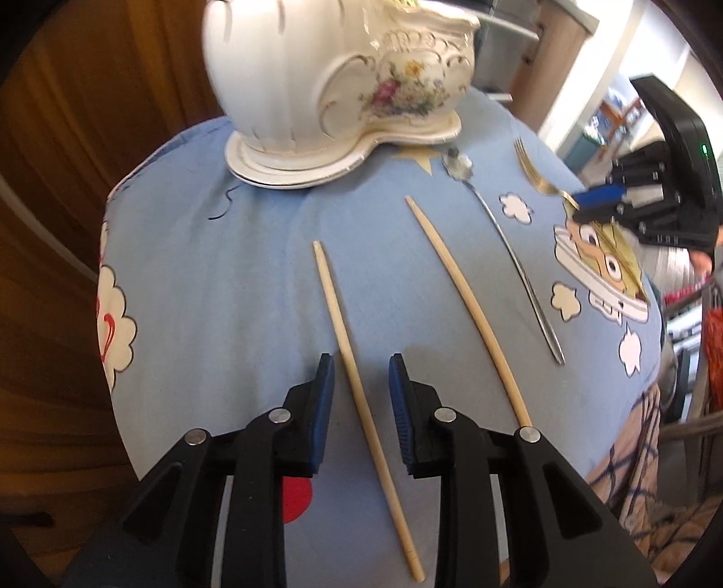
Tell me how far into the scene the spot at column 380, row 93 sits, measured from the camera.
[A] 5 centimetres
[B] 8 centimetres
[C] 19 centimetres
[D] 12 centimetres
D
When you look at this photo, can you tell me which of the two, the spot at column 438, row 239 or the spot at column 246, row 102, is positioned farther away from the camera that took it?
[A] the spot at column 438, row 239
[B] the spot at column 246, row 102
A
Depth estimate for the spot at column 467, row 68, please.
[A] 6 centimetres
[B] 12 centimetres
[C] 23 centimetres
B
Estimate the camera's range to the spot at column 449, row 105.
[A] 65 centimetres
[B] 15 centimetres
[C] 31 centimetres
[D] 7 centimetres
B
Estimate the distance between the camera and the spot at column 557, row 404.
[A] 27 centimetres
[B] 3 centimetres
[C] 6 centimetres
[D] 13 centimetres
D
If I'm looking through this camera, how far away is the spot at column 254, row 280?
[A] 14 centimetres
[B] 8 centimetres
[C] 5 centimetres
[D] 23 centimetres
A
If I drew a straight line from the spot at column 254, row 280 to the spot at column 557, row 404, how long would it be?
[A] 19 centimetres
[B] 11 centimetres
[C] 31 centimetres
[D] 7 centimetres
A
